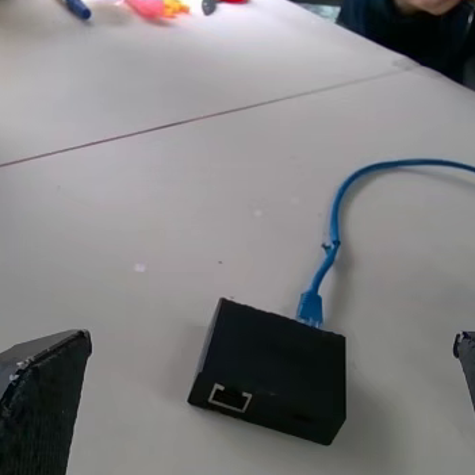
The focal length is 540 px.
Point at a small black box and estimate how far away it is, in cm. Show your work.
Position in the image: (271, 371)
Edge pixels: (204, 350), (345, 393)
Size in the image = sqrt((345 - 204)**2 + (393 - 350)**2) = 147 px
Actual size ~ 5.4 cm
Depth = focal length * actual size / size in the image = 540 * 5.4 / 147 = 19.8 cm
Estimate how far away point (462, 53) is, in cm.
77.9
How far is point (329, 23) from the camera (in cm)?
72.3
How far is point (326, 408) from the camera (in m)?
0.191
